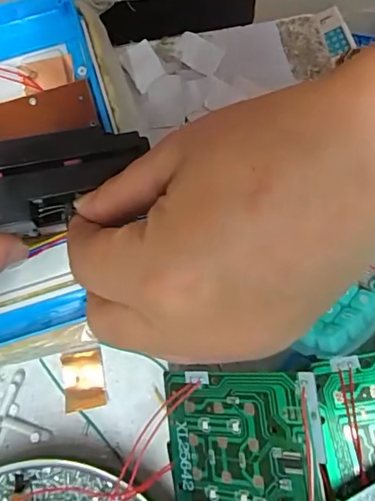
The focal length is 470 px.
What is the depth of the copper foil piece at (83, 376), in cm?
24.0
